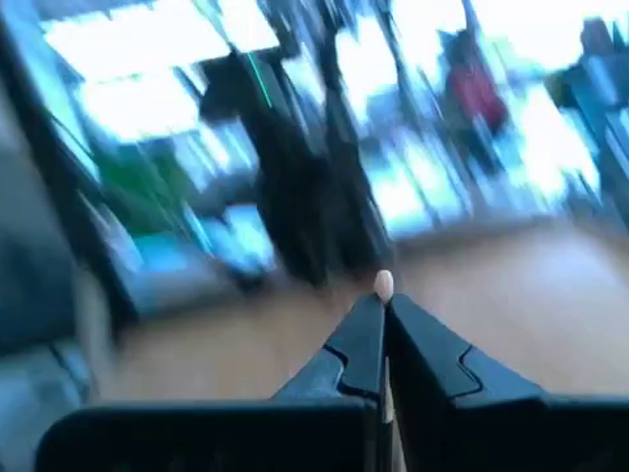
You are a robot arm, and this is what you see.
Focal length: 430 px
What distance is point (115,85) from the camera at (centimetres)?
Approx. 62.6 cm.
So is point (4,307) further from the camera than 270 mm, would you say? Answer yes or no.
Yes.
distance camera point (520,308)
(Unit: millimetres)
Approx. 465 mm.
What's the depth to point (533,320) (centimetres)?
Approx. 44.3 cm.
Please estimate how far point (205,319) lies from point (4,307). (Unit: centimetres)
Approx. 28.8 cm.
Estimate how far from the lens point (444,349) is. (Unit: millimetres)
Approx. 73 mm.
